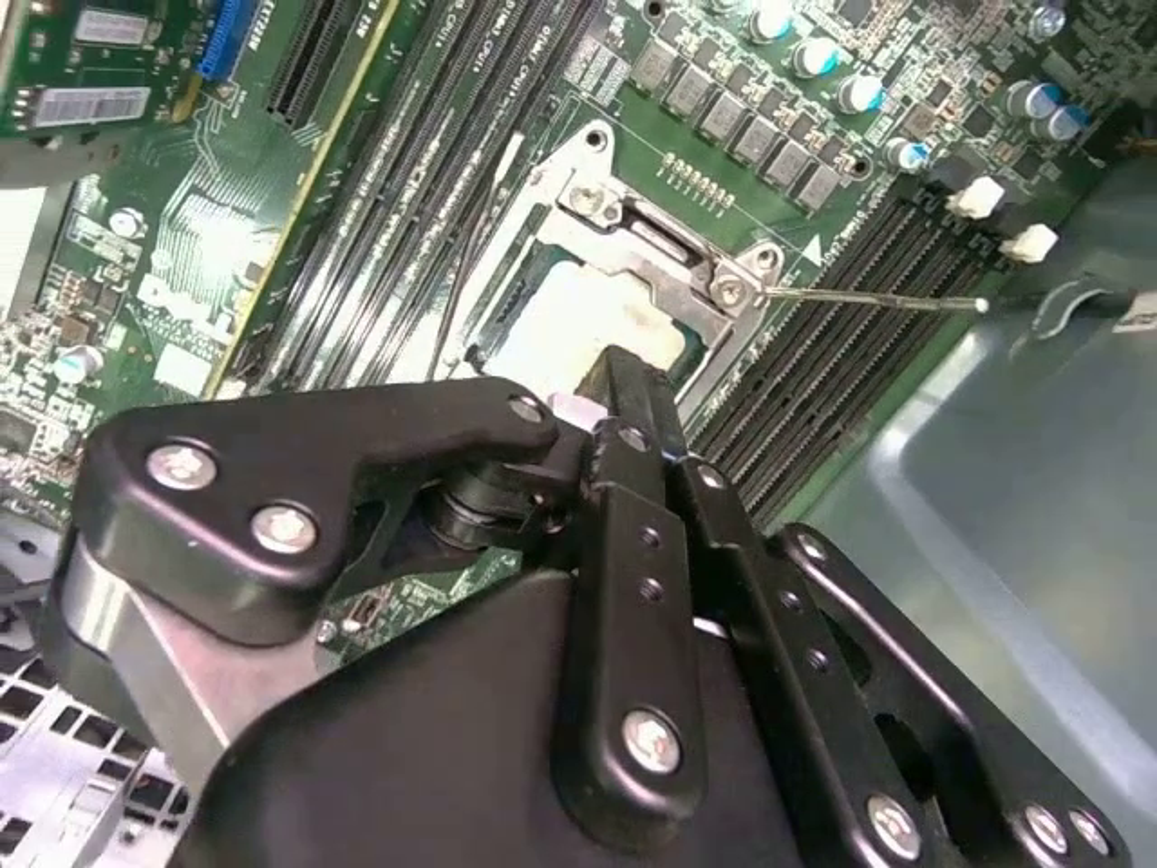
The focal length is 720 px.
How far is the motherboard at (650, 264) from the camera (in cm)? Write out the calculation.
Actual span ≈ 27.5 cm
Endpoints: (40, 264), (1034, 264)
Apparent span = 1034 - 40 = 994 px
Depth = focal length × actual span / apparent span = 720 × 27.5 / 994 = 19.9 cm
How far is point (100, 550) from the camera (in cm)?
6.6
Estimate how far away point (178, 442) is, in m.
0.071
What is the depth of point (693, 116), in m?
0.181
